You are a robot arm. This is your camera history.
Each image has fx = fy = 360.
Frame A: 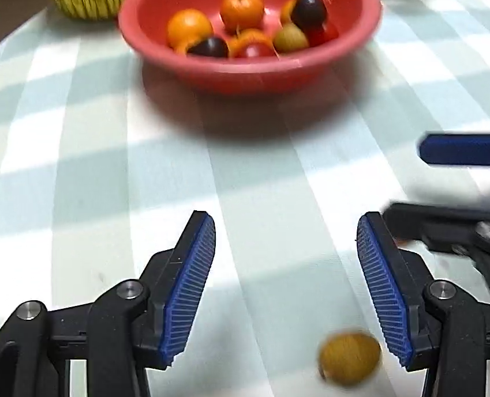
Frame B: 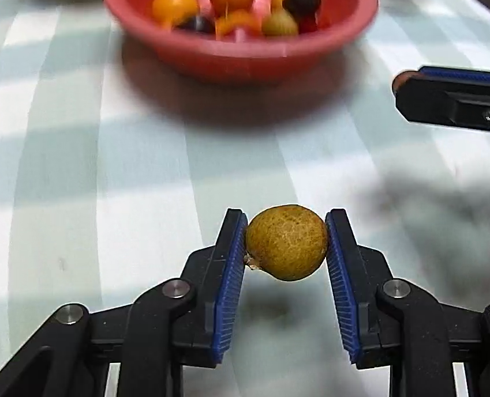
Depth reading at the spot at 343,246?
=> 3.9 inches
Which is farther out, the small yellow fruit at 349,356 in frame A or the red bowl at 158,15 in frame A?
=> the red bowl
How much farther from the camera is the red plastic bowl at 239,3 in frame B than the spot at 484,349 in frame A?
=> 7.9 inches
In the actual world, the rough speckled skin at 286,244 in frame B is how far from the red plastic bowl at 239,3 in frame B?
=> 8.9 inches
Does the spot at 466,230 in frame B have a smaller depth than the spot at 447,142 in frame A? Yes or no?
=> no
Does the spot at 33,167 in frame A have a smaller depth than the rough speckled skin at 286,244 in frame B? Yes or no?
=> no
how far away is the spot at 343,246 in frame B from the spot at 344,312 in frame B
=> 0.8 inches
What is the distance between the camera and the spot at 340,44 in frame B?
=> 7.0 inches
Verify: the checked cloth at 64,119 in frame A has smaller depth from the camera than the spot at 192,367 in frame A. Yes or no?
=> no
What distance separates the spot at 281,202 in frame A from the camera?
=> 8.0 inches
